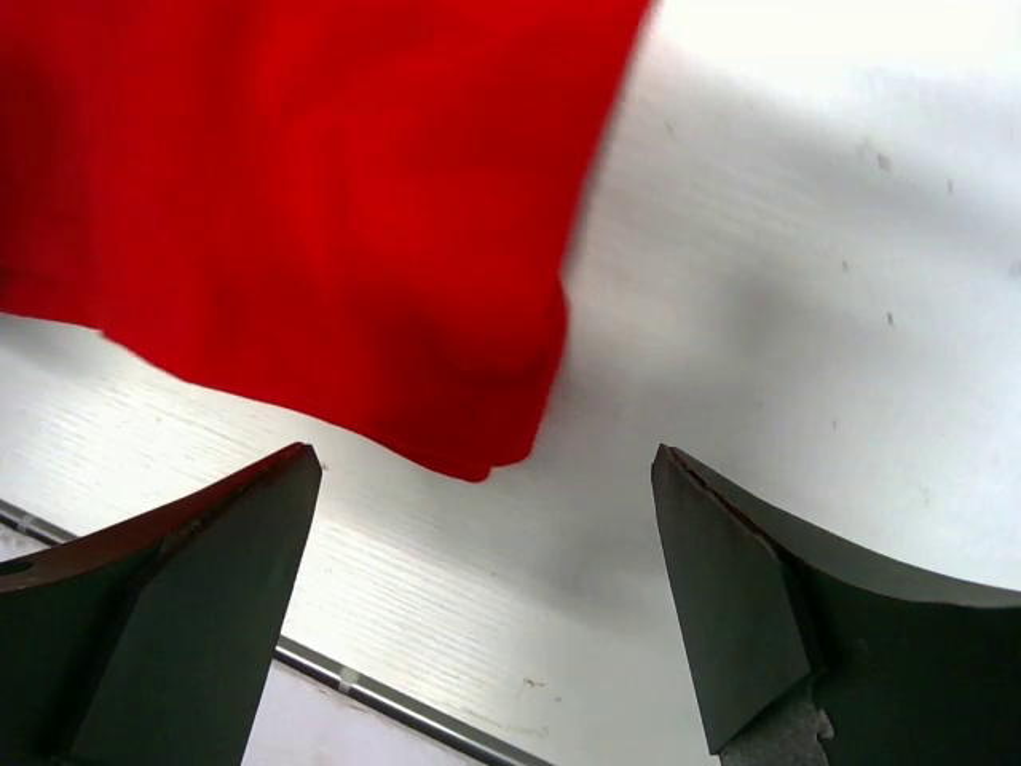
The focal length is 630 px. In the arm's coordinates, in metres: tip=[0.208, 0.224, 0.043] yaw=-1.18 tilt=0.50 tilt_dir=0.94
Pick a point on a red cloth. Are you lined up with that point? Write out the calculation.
Red cloth: pixel (310, 200)
Spot straight below the gripper: (516, 407)
Offset right in the image ≈ -0.057 m
Offset up in the image ≈ 0.054 m
Image right, in the arm's axes = (cos(yaw), sin(yaw)) = (cos(-1.18), sin(-1.18)) = (0.381, -0.925)
Image up, in the arm's axes = (-sin(yaw), cos(yaw)) = (0.925, 0.381)
Move = offset right × image right + offset up × image up = -0.057 × (0.381, -0.925) + 0.054 × (0.925, 0.381) = (0.028, 0.073) m
Target = tip + move = (0.208, 0.224) + (0.028, 0.073) = (0.236, 0.297) m
Distance to move = √(0.028² + 0.073²) = 0.078 m
Lined up (within 0.02 m)? 0.078 ≥ 0.02, so no
